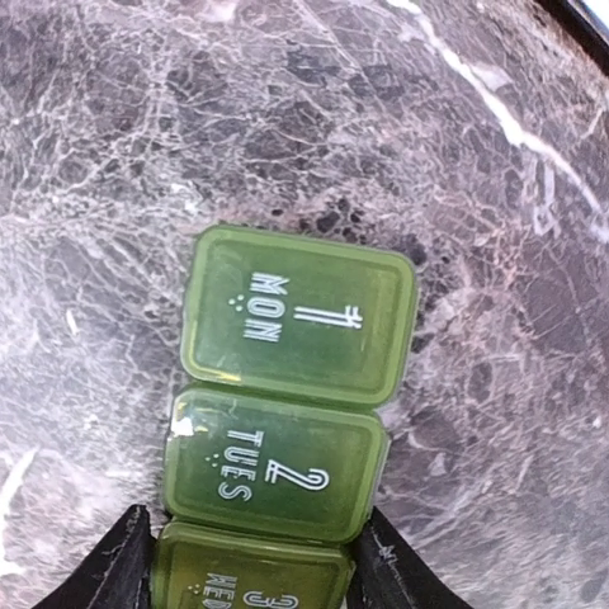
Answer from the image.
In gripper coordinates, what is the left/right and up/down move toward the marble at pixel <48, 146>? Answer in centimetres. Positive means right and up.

[-5, 8]

